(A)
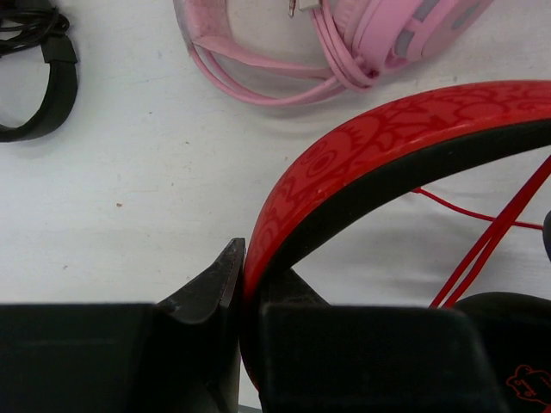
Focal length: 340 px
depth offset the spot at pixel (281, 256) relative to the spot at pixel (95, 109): -24.8 centimetres
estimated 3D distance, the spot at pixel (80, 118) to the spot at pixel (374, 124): 35.4 centimetres
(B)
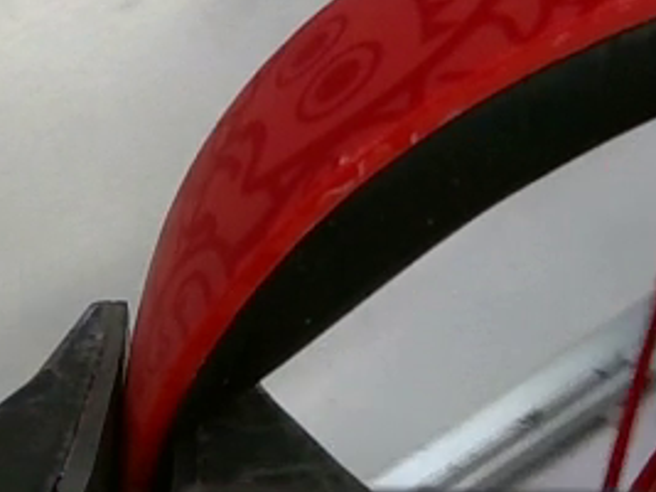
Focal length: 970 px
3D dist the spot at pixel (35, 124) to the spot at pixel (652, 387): 28.2 centimetres
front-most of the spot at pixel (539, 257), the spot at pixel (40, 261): The spot at pixel (40, 261)
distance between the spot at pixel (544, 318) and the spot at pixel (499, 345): 2.3 centimetres
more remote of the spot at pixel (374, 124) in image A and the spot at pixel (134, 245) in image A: The spot at pixel (134, 245) in image A
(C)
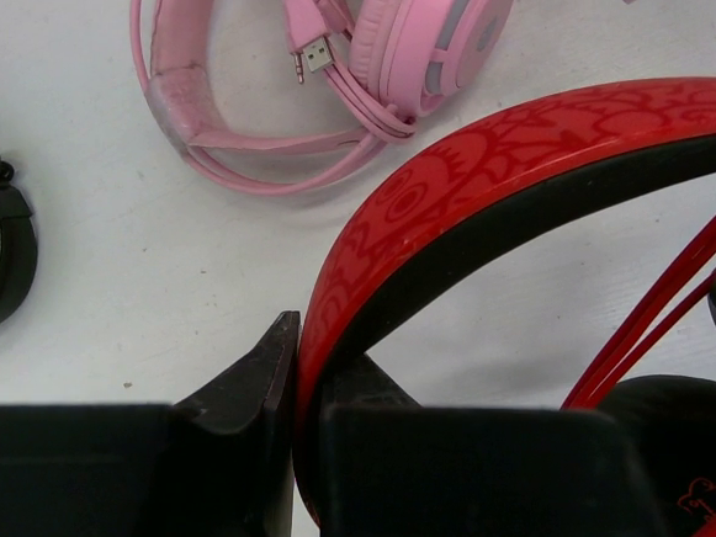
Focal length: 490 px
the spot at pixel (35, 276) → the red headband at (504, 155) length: 38.8 centimetres
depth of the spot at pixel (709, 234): 12.7 centimetres
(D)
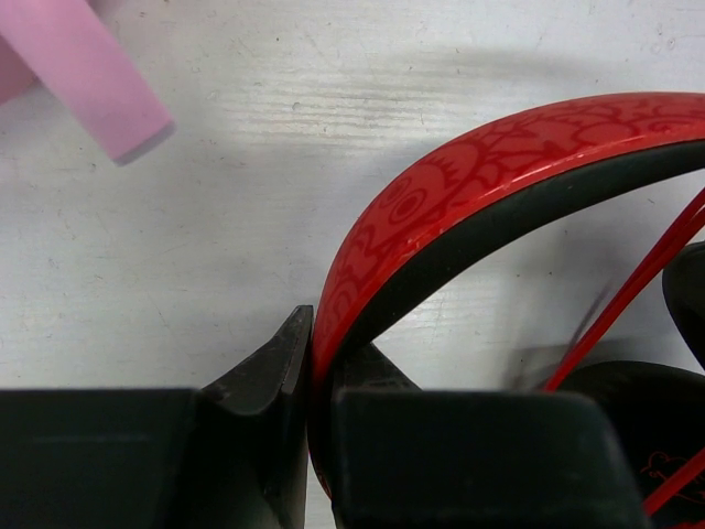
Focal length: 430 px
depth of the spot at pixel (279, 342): 10.6 centimetres
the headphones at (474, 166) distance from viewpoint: 8.2 centimetres
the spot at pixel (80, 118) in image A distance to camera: 34.8 centimetres
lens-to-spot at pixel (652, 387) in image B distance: 43.6 centimetres
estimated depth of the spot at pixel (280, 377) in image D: 8.5 centimetres
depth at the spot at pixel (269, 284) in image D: 16.3 centimetres
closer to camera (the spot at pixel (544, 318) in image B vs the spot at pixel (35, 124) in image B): The spot at pixel (35, 124) in image B
